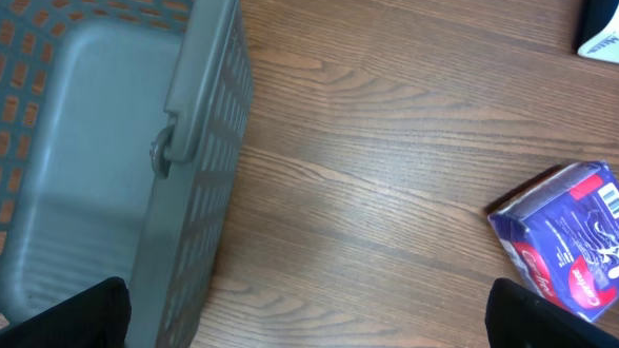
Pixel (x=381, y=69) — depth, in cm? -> 41.7 centimetres.
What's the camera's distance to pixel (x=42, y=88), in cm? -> 39.1 centimetres.
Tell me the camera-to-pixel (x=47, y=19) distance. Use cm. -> 36.2 centimetres.
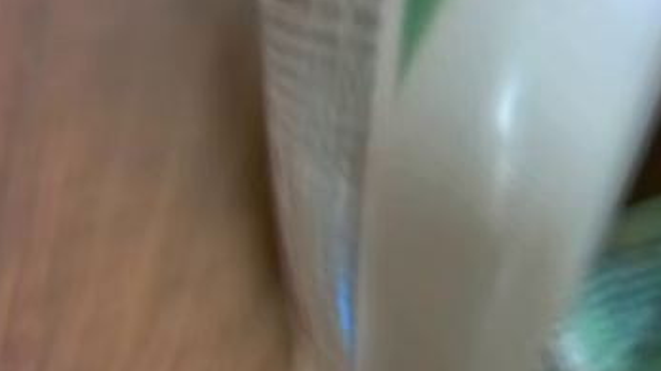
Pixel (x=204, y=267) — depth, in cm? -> 13.8 centimetres.
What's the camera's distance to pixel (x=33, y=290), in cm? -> 14.9 centimetres.
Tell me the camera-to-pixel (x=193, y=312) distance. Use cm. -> 14.2 centimetres.
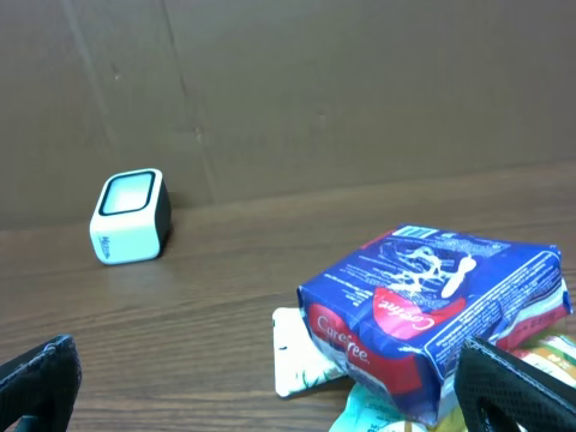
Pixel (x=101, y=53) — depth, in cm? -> 56.0 centimetres.
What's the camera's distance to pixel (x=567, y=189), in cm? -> 52.3 centimetres.
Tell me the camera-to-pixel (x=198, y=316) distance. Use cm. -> 39.5 centimetres.
